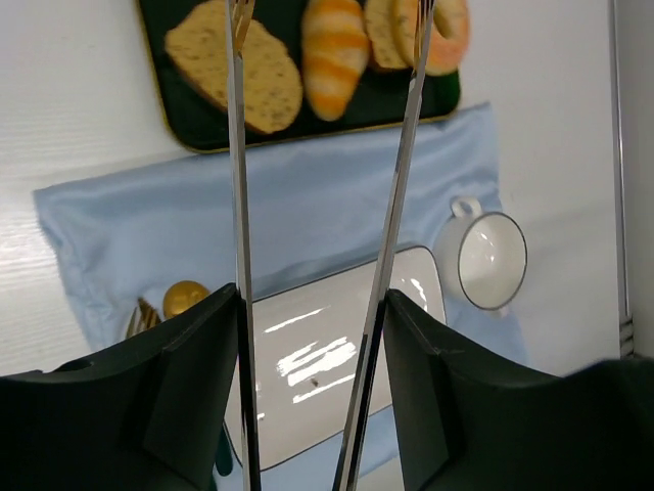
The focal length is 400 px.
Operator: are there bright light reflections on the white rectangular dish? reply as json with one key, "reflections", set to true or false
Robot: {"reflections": true}
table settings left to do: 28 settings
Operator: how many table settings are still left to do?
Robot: 28 settings
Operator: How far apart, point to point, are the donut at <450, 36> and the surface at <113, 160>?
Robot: about 31.8 cm
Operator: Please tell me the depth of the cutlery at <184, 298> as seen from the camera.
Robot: about 33.8 cm
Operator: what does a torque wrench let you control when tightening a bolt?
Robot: it lets you control how much twisting force goes into the bolt.
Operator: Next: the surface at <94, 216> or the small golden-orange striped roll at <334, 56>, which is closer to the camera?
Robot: the surface at <94, 216>
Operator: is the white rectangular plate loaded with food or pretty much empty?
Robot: it's pretty much empty, apart from a tiny dark speck.
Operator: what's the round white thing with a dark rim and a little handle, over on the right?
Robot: it's a white cup.
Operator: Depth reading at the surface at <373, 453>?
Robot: about 43.5 cm
